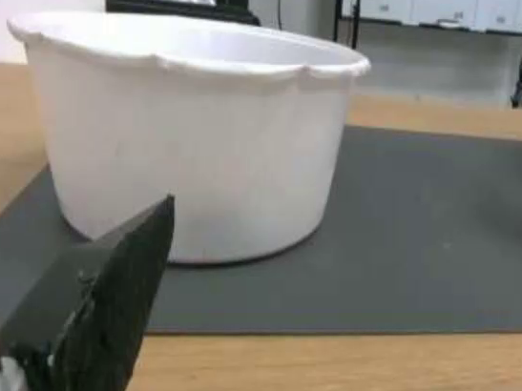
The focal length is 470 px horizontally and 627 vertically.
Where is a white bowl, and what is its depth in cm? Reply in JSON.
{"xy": [219, 116], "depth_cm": 24.9}
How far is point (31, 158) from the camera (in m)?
0.413
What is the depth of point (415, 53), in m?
3.178
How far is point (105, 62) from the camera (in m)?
0.227
